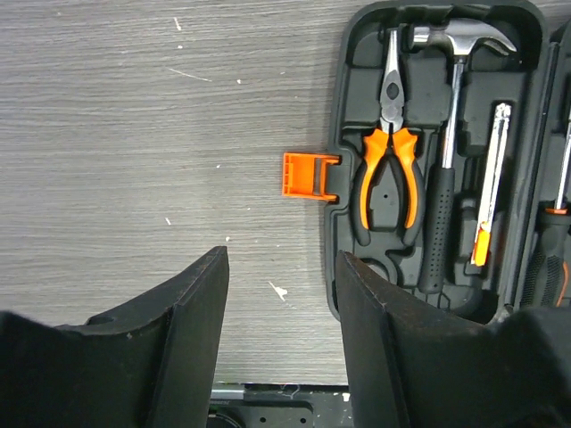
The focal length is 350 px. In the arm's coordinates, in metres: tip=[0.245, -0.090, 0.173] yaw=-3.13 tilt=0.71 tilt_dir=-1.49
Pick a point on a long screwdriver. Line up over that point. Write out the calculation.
Long screwdriver: at (546, 283)
Spot straight below the gripper: (292, 204)
Error right in the image ≈ 0.201 m
Error up in the image ≈ -0.053 m
Image right, in the arm's axes = (cos(yaw), sin(yaw)) = (cos(-3.13), sin(-3.13)) = (-1.000, -0.012)
Image up, in the arm's axes = (-sin(yaw), cos(yaw)) = (0.012, -1.000)
Move = error right · image right + error up · image up = 0.201 · (-1.000, -0.012) + (-0.053) · (0.012, -1.000) = (-0.202, 0.051) m
Goal = tip + move = (0.245, -0.090) + (-0.202, 0.051) = (0.043, -0.039) m
Length of the move = √((-0.202)² + 0.051²) = 0.208 m
Lined up before moving (within 0.02 m)? 0.208 ≥ 0.02, so no
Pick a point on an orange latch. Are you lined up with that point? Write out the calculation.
Orange latch: at (302, 183)
Spot straight below the gripper: (292, 204)
Error right in the image ≈ 0.008 m
Error up in the image ≈ 0.019 m
Image right, in the arm's axes = (cos(yaw), sin(yaw)) = (cos(-3.13), sin(-3.13)) = (-1.000, -0.012)
Image up, in the arm's axes = (-sin(yaw), cos(yaw)) = (0.012, -1.000)
Move = error right · image right + error up · image up = 0.008 · (-1.000, -0.012) + 0.019 · (0.012, -1.000) = (-0.008, -0.019) m
Goal = tip + move = (0.245, -0.090) + (-0.008, -0.019) = (0.237, -0.109) m
Length of the move = √((-0.008)² + (-0.019)²) = 0.021 m
Lined up (within 0.02 m)? 0.021 ≥ 0.02, so no
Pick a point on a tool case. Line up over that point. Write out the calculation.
Tool case: at (528, 79)
Spot straight below the gripper: (292, 204)
Error right in the image ≈ 0.169 m
Error up in the image ≈ 0.098 m
Image right, in the arm's axes = (cos(yaw), sin(yaw)) = (cos(-3.13), sin(-3.13)) = (-1.000, -0.012)
Image up, in the arm's axes = (-sin(yaw), cos(yaw)) = (0.012, -1.000)
Move = error right · image right + error up · image up = 0.169 · (-1.000, -0.012) + 0.098 · (0.012, -1.000) = (-0.168, -0.100) m
Goal = tip + move = (0.245, -0.090) + (-0.168, -0.100) = (0.077, -0.190) m
Length of the move = √((-0.168)² + (-0.100)²) = 0.196 m
Lined up before moving (within 0.02 m)? 0.196 ≥ 0.02, so no
